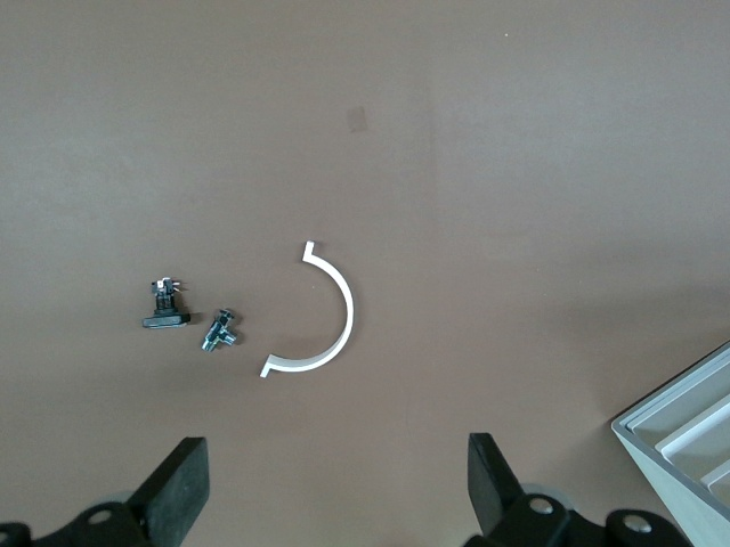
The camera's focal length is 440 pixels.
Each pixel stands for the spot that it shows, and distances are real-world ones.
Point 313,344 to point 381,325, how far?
9.8 centimeters
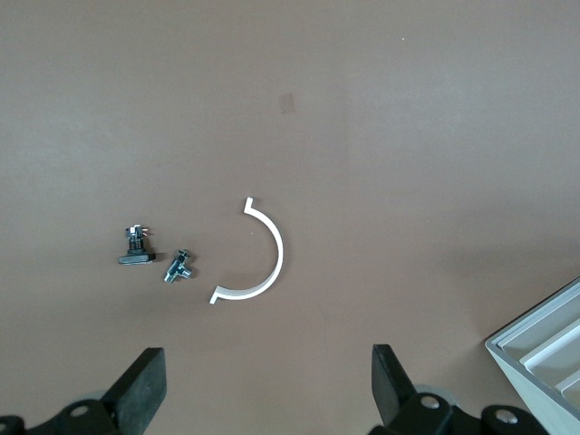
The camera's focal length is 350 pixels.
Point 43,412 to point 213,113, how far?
63.4 centimeters
